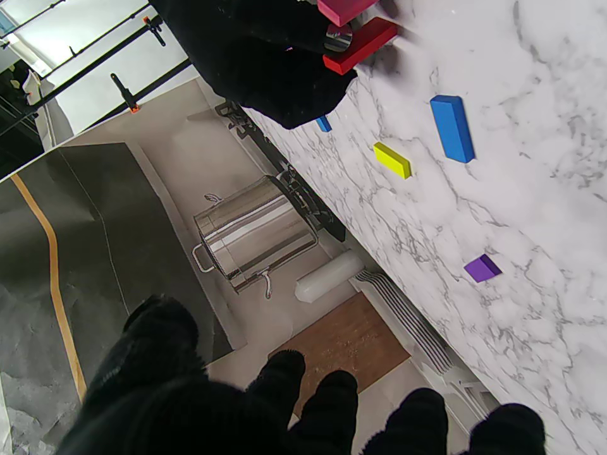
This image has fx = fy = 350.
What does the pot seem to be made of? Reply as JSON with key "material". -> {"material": "metal"}
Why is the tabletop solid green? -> It isn't; it's white with grey veins.
Depth reading at the purple domino at (483, 268) (centimetres)? Format: JSON -> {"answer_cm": 30.1}
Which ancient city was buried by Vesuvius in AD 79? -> Pompeii was buried by the eruption of Mount Vesuvius, along with nearby towns such as Herculaneum.
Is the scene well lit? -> Yes, the scene is bright enough to see clearly, with the strongest light at the upper left.
